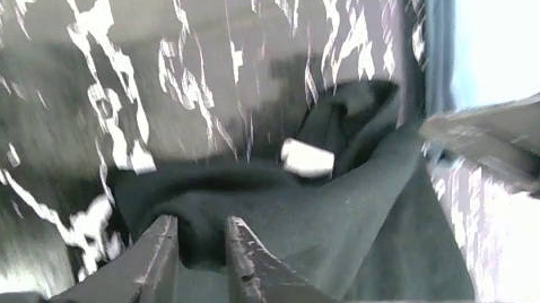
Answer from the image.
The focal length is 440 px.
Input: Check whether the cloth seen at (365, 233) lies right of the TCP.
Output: yes
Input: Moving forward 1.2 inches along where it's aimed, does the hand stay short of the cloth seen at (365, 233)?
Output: yes
